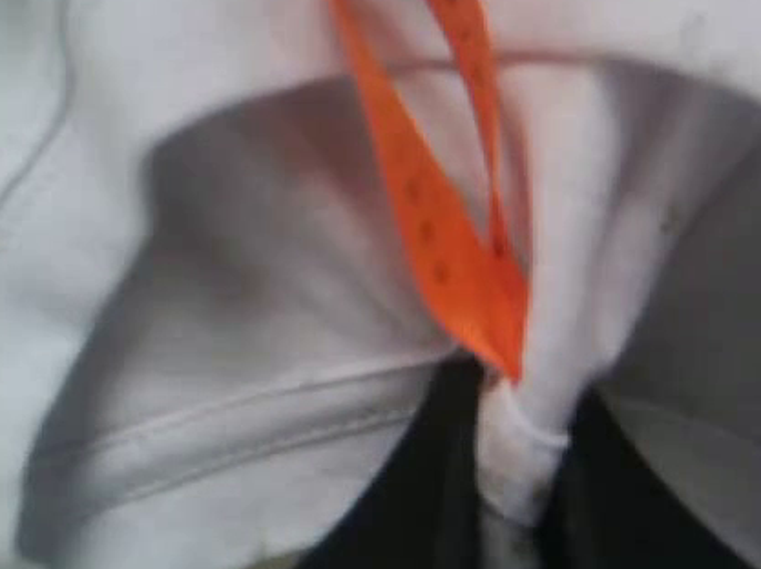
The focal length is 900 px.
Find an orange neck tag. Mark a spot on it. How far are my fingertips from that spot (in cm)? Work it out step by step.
Where the fingertips would meet: pixel (513, 433), depth ≈ 12.0 cm
Orange neck tag: pixel (473, 285), depth ≈ 10.4 cm
Forward = object depth - fingertip depth = 10.4 - 12.0 = -1.6 cm
Right of the fingertips ≈ -0.5 cm
Down from the fingertips ≈ -2.1 cm
Total distance = sqrt(forward^2 + right^2 + down^2) = sqrt((-1.6)^2 + (-0.5)^2 + (-2.1)^2) = 2.7 cm
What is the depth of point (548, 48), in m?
0.10
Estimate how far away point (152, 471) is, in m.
0.12
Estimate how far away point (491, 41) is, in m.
0.11
